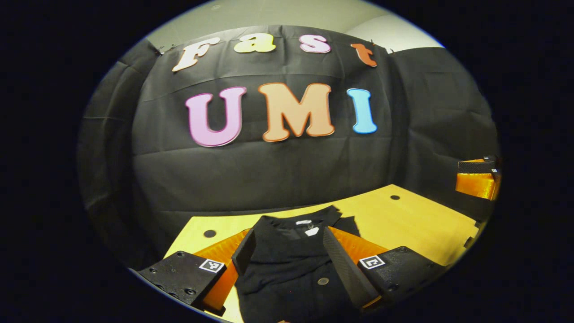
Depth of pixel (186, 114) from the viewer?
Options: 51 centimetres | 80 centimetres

51 centimetres

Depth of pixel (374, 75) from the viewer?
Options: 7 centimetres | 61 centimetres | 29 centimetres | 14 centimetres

61 centimetres

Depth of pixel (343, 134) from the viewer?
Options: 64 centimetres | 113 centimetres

64 centimetres

